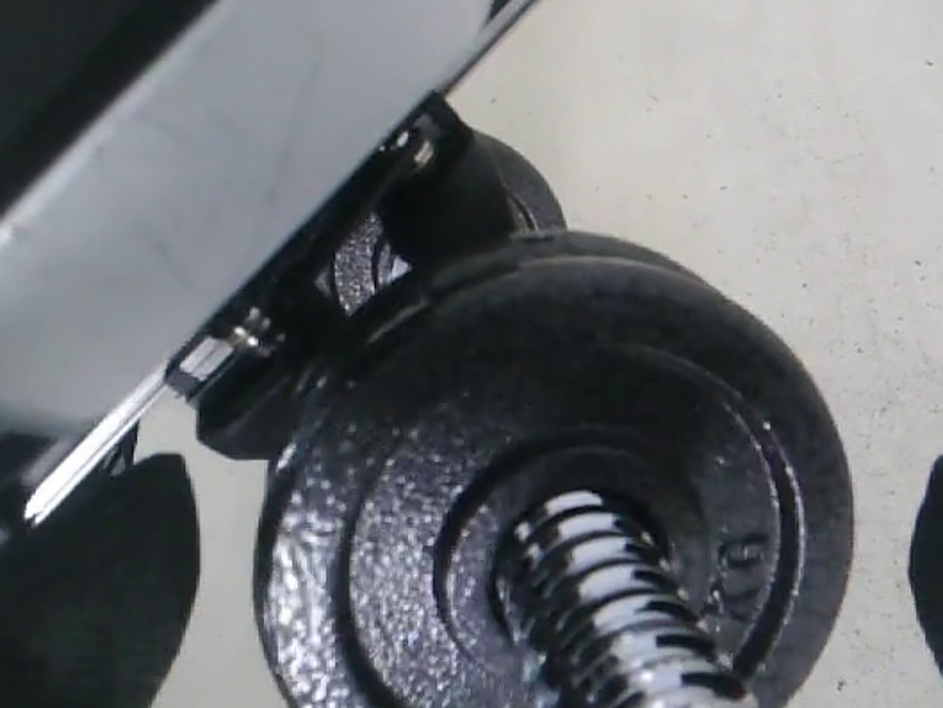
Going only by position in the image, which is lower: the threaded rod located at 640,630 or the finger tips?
the threaded rod located at 640,630

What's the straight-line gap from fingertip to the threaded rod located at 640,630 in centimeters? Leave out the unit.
3.4

